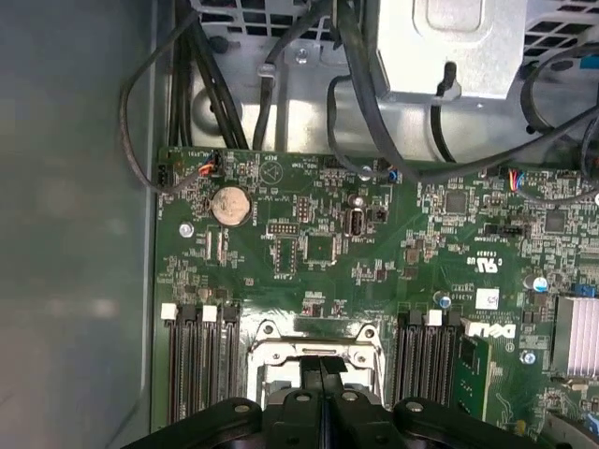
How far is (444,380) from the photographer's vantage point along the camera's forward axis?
0.209 metres

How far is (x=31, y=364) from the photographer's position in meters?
0.108

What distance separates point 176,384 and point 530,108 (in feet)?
0.787

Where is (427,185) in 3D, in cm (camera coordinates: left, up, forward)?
(-7.2, 2.5, 20.6)

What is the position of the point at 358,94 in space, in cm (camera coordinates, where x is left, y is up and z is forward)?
(-2.2, 4.9, 13.4)

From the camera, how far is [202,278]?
0.203 meters

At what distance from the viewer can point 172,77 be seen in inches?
8.32

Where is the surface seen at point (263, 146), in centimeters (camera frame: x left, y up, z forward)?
(2.0, 4.8, 21.5)

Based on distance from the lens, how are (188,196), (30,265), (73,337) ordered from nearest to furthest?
(30,265) < (73,337) < (188,196)

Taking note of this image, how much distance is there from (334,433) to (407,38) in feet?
0.405

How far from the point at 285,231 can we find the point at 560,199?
0.512ft

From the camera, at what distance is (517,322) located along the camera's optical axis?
0.212 m

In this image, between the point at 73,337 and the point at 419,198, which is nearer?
the point at 73,337

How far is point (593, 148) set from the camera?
208 millimetres

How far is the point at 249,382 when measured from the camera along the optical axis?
0.206 meters

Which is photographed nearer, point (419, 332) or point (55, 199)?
point (55, 199)

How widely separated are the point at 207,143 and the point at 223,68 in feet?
0.146

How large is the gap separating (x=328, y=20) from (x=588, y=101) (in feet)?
0.545

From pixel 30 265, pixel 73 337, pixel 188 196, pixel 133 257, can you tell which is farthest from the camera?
pixel 188 196

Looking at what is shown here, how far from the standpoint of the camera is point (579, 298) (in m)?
0.204

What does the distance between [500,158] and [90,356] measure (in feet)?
0.699

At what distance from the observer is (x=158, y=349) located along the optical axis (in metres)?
0.202
